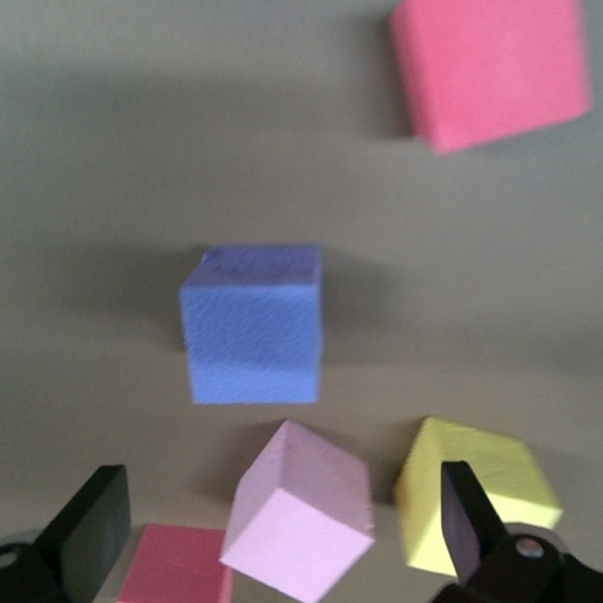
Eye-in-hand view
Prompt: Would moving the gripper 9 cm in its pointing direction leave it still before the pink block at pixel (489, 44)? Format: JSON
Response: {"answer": false}

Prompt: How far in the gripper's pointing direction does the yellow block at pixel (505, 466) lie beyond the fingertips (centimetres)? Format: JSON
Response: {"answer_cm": 12.6}

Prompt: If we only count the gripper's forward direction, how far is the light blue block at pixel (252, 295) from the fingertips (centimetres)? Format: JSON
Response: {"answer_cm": 6.9}

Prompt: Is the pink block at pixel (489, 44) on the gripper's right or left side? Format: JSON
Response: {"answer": "right"}

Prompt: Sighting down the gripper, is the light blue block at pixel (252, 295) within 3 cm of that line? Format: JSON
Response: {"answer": false}

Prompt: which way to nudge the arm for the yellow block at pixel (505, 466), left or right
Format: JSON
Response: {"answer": "right"}

